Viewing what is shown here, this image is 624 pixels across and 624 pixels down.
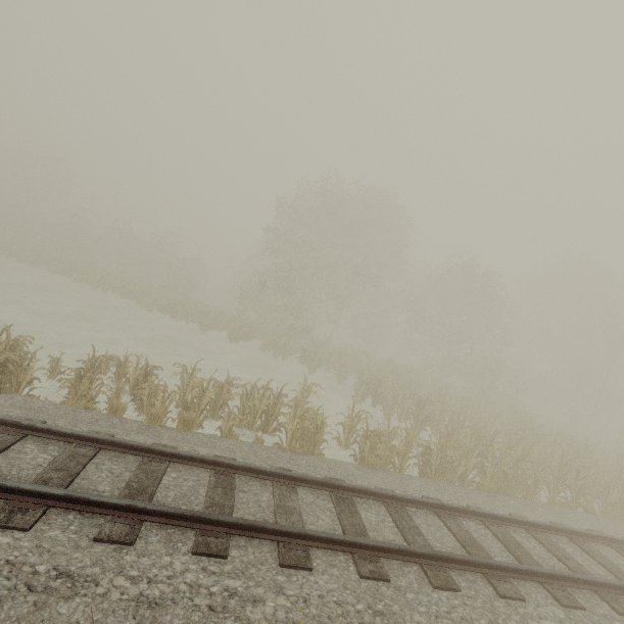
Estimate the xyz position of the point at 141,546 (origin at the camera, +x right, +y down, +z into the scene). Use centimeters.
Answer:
(-220, 304, 424)

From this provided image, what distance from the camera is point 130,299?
27.7 m

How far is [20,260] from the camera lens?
2973 centimetres

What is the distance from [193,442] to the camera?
739 cm

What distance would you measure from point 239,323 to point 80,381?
14804mm

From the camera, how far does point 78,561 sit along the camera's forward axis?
3846mm

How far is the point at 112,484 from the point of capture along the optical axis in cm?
517

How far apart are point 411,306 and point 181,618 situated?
91.6 ft

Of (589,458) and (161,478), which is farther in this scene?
(589,458)

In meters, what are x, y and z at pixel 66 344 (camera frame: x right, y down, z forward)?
(-10.47, 1.40, 13.91)

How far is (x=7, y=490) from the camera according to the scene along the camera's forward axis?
4315 mm

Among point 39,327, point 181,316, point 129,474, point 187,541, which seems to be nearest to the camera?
point 187,541

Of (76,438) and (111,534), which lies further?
(76,438)

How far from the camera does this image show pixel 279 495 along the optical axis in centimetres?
608

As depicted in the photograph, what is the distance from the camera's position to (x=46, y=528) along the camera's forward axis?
13.4 ft

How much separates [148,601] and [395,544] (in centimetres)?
369

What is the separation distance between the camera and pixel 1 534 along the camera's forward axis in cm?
385

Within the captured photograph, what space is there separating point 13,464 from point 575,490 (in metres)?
15.3

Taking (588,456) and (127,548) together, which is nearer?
(127,548)

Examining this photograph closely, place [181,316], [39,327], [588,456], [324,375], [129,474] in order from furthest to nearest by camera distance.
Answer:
[181,316] → [324,375] → [39,327] → [588,456] → [129,474]
